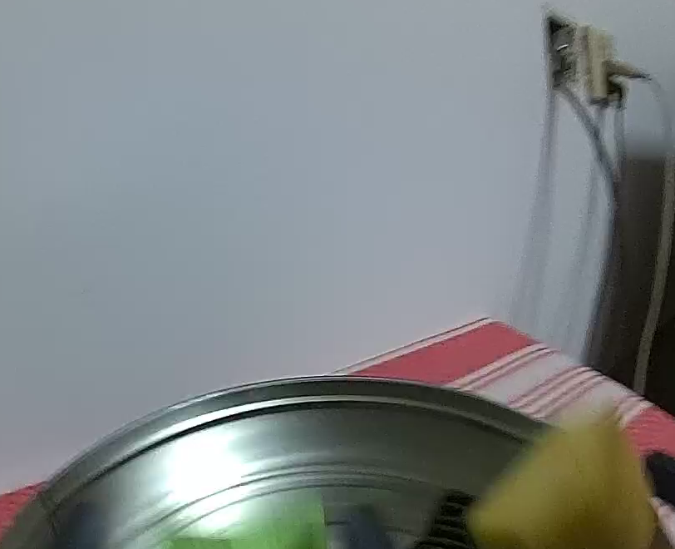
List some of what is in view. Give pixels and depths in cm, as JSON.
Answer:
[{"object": "round metal tin", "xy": [382, 402], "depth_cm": 25.8}, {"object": "red-striped tablecloth", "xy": [531, 366], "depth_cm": 44.4}]

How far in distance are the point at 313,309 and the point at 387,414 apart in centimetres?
11.7

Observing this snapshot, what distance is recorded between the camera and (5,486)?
248 mm

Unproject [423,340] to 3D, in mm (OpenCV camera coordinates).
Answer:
(75, 54, 439)

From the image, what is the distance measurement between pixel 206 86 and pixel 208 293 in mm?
124

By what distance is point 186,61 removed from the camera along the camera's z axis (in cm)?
25.7

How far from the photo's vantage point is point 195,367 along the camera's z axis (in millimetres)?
311

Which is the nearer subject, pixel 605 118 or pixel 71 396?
pixel 71 396

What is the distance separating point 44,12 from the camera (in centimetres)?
20.5

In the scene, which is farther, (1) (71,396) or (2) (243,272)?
(2) (243,272)

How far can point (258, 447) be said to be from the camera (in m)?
0.246

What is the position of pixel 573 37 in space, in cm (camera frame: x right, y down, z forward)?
(26.0, -25.7, 46.4)

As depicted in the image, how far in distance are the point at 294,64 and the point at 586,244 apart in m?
0.427

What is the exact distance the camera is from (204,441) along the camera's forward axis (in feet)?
0.784

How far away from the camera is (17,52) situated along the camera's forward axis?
0.202 metres

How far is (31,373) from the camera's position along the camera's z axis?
0.807 ft

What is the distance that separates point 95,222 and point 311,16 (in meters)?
0.181

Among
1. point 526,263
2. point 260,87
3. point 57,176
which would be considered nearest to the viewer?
point 57,176
